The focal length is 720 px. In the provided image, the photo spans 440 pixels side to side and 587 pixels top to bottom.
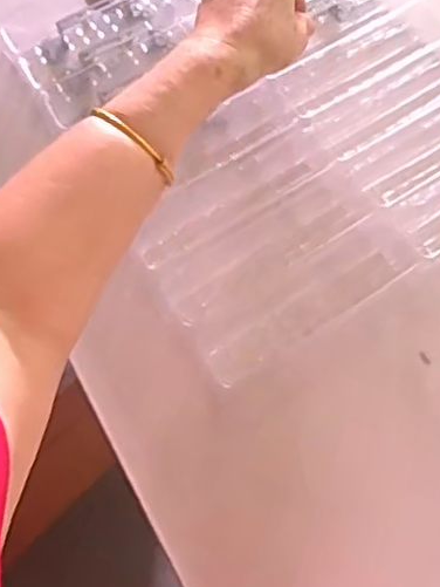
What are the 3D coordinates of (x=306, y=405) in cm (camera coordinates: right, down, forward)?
(5.9, 7.4, 49.9)

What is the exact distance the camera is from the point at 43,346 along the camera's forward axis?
393 millimetres

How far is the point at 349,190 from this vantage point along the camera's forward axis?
55.9 centimetres

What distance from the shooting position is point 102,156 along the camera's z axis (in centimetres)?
41.0

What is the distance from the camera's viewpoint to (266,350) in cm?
51.7

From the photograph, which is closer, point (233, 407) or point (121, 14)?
point (233, 407)

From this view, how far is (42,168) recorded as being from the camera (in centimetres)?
41.1

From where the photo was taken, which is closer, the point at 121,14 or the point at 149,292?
the point at 149,292

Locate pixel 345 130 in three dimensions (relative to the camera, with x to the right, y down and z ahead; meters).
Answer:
(0.106, -0.137, 0.582)

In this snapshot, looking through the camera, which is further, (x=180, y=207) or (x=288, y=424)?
(x=180, y=207)

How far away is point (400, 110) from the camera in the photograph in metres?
0.58

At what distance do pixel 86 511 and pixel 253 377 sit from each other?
82.5 cm

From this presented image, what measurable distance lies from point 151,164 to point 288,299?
0.512ft

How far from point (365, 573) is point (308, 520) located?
0.04 meters

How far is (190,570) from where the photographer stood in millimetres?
469

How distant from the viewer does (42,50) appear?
26.48 inches

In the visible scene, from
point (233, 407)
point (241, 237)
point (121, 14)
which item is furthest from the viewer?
point (121, 14)

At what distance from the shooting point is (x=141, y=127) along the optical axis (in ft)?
1.42

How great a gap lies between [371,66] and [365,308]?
0.23 m

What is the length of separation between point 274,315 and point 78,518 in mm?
837

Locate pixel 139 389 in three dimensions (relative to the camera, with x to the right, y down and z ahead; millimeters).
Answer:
(-54, 63, 522)

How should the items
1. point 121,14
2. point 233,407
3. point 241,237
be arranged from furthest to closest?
point 121,14
point 241,237
point 233,407
